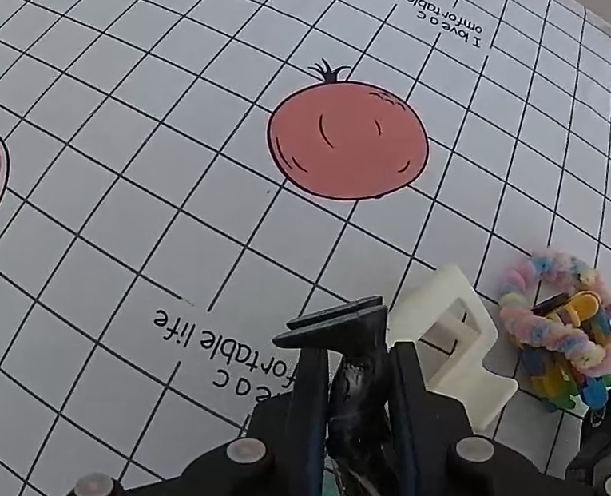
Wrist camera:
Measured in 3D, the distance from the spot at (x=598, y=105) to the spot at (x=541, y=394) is 18.8 cm.
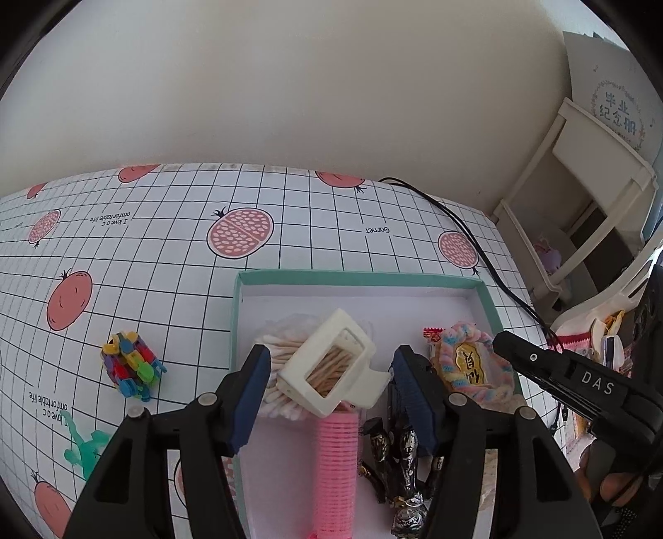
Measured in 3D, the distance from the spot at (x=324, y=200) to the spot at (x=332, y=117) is 15.2 cm.
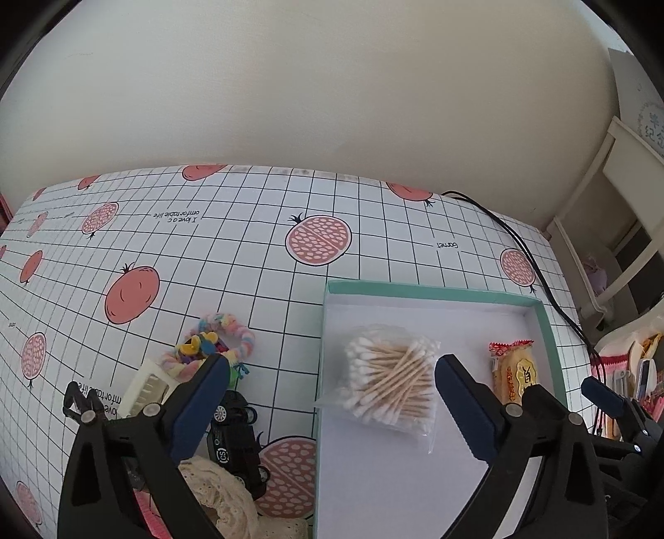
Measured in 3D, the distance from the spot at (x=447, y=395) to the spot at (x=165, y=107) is 51.7 cm.
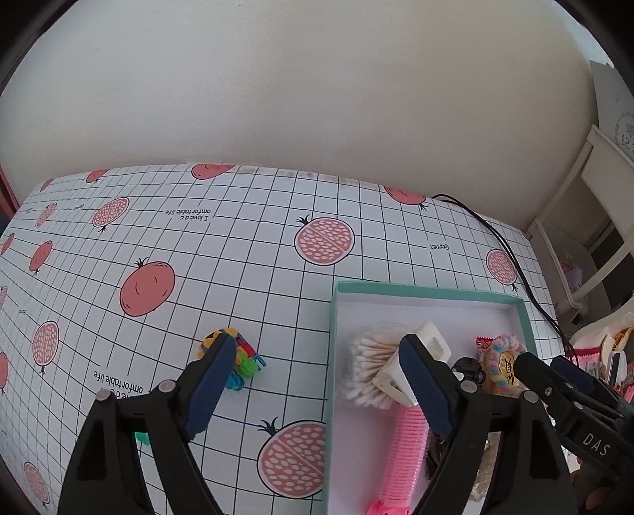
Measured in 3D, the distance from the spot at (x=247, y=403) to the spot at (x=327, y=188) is 27.0 cm.
